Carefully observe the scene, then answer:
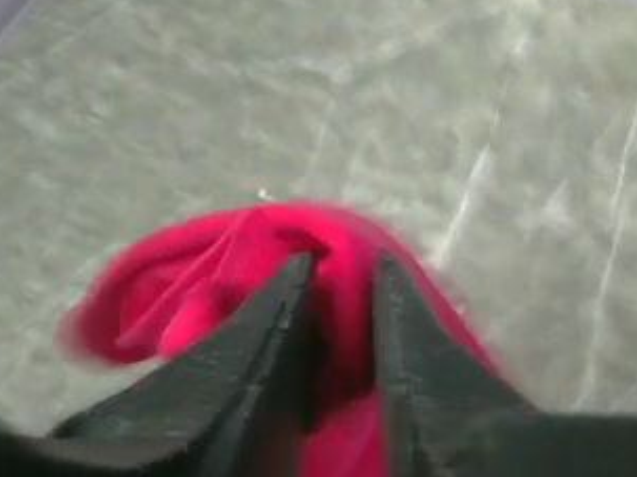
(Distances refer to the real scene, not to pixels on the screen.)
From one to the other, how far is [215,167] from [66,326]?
0.533 feet

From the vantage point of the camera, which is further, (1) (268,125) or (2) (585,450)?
(1) (268,125)

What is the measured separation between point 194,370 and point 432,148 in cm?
53.4

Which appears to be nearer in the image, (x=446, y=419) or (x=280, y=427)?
(x=446, y=419)

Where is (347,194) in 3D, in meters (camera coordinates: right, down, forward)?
(0.022, -0.033, 0.616)

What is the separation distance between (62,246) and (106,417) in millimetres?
609

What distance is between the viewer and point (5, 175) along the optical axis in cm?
70.7

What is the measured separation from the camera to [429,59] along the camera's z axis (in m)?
0.648

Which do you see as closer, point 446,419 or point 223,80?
point 446,419

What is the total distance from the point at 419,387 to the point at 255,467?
0.018 metres

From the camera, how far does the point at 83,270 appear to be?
2.122 ft

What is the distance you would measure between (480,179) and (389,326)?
0.499m

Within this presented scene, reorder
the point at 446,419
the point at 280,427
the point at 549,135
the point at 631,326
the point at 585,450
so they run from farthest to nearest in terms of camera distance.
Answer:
the point at 549,135
the point at 631,326
the point at 280,427
the point at 446,419
the point at 585,450

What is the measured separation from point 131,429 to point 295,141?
578 mm

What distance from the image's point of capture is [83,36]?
0.756 meters

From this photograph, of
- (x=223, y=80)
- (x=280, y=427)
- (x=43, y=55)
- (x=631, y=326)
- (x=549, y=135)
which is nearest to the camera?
(x=280, y=427)

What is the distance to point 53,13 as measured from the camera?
780mm

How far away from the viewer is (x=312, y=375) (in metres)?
0.139

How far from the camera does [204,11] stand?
731 millimetres

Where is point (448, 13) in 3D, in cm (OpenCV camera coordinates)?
(10.7, -18.5, 66.2)

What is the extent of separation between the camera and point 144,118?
696mm

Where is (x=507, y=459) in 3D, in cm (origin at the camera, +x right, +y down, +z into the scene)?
(0.8, 0.9, 3.3)

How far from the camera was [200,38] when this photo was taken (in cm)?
71.8
